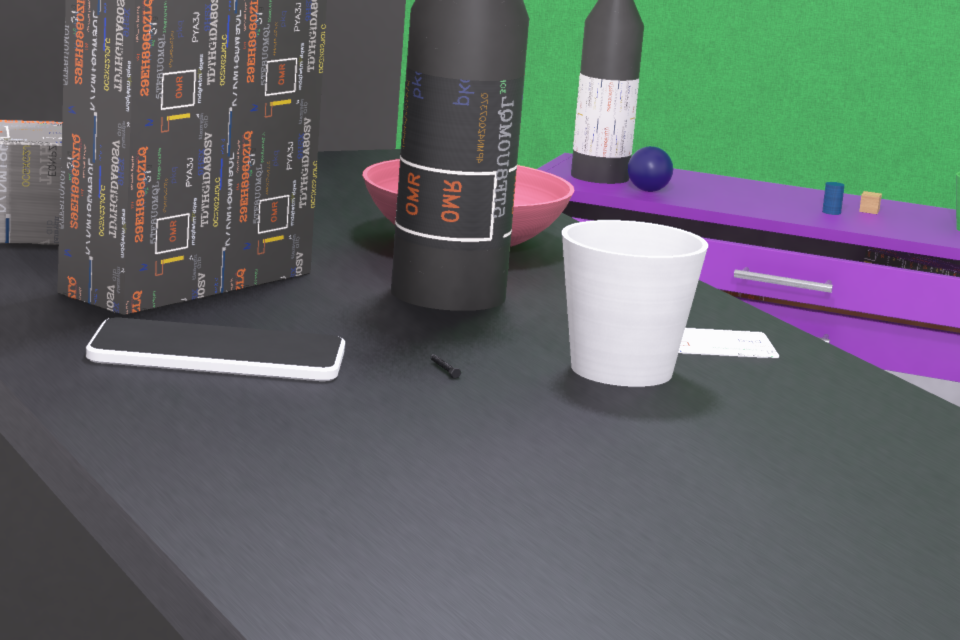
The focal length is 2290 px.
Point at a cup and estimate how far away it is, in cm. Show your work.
Position in the image: (628, 298)
Edge pixels: (567, 300), (690, 307)
Span in pixels = sqrt((690 - 567)^2 + (307 - 300)^2) = 123 px
True span ≈ 7.2 cm
Distance = focal length * true span / span in pixels = 2290 * 7.2 / 123 = 134.0 cm
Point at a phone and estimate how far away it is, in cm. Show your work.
Position in the image: (217, 349)
Edge pixels: (92, 338), (341, 359)
Span in pixels = sqrt((341 - 92)^2 + (359 - 338)^2) = 250 px
True span ≈ 14.5 cm
Distance = focal length * true span / span in pixels = 2290 * 14.5 / 250 = 132.8 cm
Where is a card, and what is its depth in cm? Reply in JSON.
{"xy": [726, 343], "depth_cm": 144.7}
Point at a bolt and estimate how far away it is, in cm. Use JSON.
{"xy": [446, 366], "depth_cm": 134.2}
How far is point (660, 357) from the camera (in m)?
1.34
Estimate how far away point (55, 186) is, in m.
1.54
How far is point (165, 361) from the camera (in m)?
1.31
